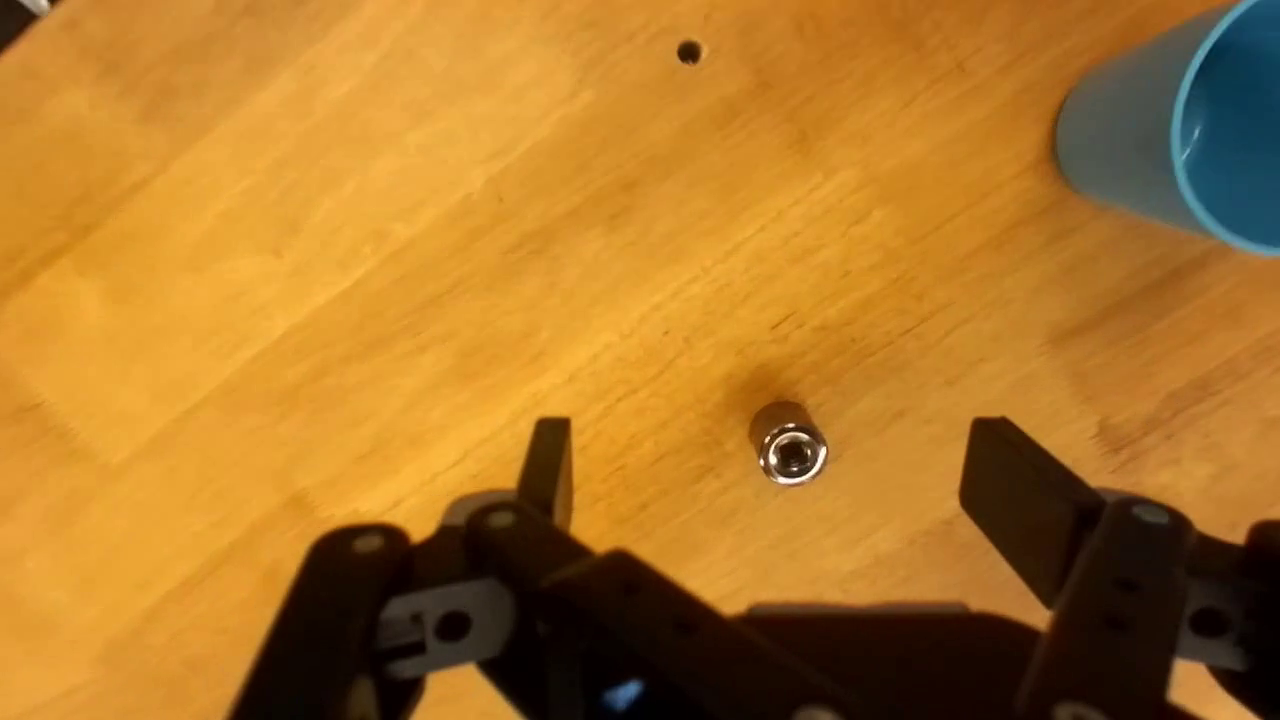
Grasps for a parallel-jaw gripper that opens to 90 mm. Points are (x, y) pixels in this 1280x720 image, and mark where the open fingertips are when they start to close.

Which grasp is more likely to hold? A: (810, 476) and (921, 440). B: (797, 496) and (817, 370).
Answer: B

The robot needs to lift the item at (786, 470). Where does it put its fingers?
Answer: [[731, 458], [837, 410]]

